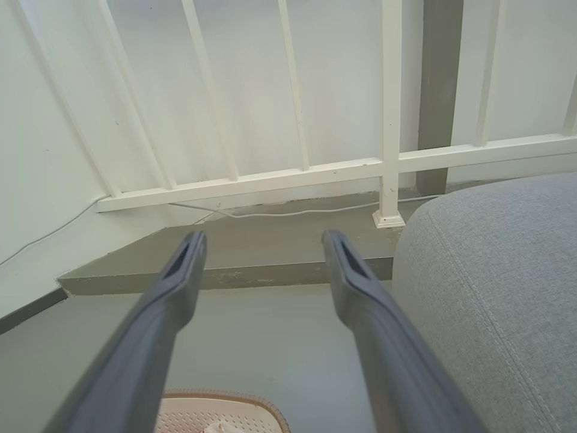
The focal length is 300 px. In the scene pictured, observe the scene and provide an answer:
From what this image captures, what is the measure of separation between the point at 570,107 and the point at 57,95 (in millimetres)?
1182

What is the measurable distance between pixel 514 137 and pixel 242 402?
812 mm

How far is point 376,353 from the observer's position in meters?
0.069

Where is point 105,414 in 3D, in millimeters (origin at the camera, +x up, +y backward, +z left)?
(-35, -48, 32)

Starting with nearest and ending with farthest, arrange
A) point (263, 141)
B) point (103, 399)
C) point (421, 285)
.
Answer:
point (103, 399)
point (421, 285)
point (263, 141)

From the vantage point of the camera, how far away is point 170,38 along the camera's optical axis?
2.548 ft

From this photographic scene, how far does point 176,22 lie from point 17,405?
3.300ft

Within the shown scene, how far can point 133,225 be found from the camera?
3.027 ft

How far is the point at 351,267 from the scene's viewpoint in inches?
3.68

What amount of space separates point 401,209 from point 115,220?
864 millimetres

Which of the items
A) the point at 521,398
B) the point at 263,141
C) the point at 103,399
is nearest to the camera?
the point at 103,399

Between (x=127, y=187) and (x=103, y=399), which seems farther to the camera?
(x=127, y=187)

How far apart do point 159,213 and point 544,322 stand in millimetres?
974

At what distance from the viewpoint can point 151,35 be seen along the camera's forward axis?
772 millimetres

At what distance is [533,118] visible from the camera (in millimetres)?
703

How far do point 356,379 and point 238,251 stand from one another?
0.421m

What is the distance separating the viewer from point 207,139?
93.2 cm

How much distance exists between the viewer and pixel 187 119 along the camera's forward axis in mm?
899

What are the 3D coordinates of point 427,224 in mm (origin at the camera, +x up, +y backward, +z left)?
(-11, -408, -182)

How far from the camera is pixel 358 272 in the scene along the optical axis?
9.1cm

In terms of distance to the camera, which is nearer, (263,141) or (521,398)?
(521,398)

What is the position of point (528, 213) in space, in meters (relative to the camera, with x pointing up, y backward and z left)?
(0.004, -0.337, -0.256)
